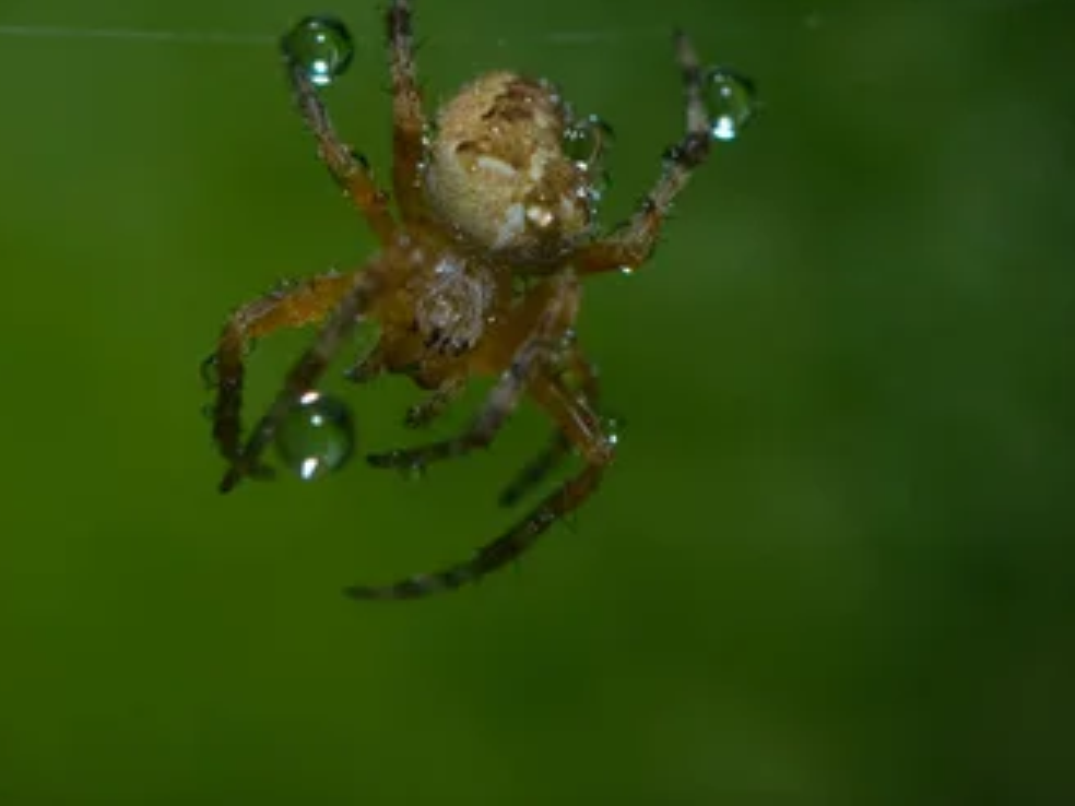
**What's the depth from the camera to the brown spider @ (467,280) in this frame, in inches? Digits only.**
1.8

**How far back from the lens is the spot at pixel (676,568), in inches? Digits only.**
1.5

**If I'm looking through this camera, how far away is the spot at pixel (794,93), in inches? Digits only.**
1.6

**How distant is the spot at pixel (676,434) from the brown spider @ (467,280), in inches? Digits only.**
0.4

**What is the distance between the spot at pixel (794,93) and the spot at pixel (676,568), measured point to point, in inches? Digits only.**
0.4

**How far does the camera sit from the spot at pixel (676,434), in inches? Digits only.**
1.5

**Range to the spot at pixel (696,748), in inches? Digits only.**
1.5

